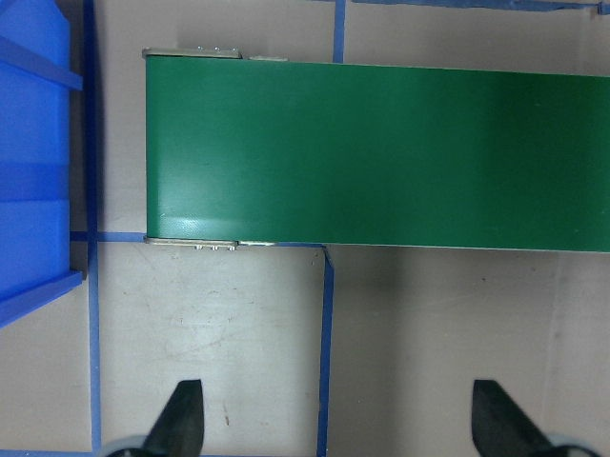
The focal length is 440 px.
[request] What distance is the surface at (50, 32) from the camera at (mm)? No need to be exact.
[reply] Estimated at 371 mm.
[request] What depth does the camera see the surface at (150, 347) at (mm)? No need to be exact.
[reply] About 459 mm from the camera.
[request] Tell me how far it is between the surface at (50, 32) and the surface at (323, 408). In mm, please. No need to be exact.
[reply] Estimated: 440 mm.
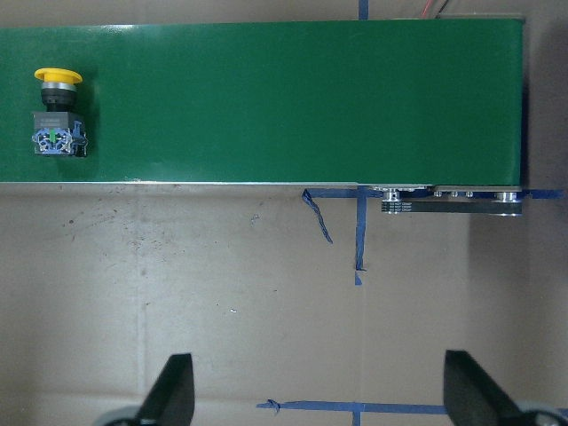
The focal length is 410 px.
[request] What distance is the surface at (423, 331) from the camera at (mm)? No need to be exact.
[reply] Estimated at 455 mm.
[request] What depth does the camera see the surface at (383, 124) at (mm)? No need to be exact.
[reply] About 378 mm from the camera.
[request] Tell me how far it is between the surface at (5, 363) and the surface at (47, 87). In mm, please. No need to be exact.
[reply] Estimated: 337 mm.
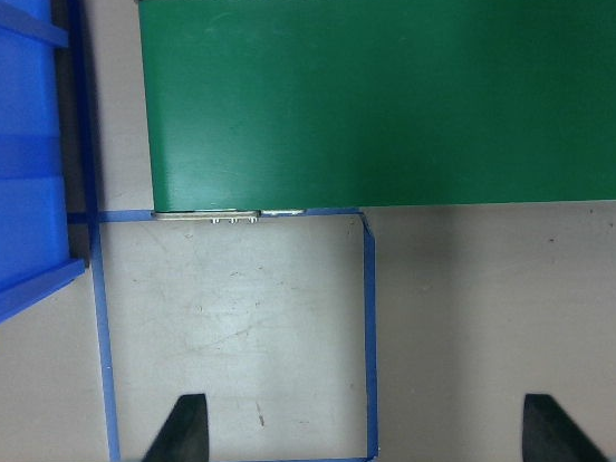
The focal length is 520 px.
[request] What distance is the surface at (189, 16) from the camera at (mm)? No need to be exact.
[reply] Estimated at 360 mm.
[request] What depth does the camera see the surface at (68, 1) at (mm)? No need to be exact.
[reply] About 428 mm from the camera.
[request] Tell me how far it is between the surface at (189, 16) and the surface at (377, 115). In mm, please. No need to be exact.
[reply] Estimated: 149 mm.
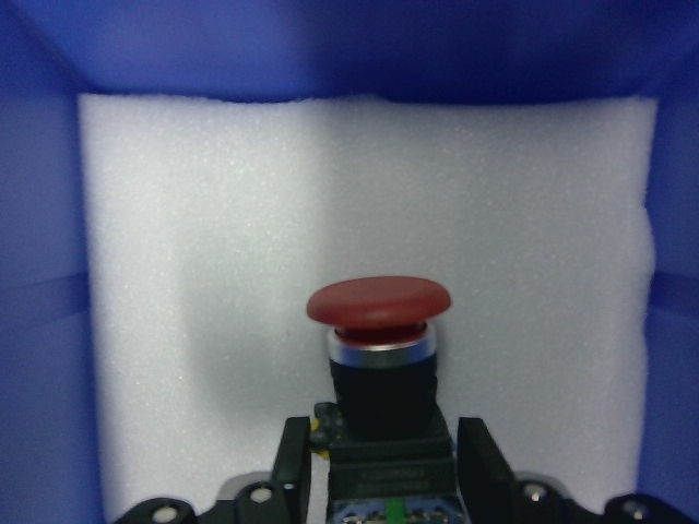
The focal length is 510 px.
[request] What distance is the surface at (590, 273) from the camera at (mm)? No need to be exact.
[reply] Estimated at 175 mm.
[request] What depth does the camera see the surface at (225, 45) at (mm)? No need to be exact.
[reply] About 149 mm from the camera.
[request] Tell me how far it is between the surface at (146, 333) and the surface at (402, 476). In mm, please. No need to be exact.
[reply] Estimated: 100 mm.
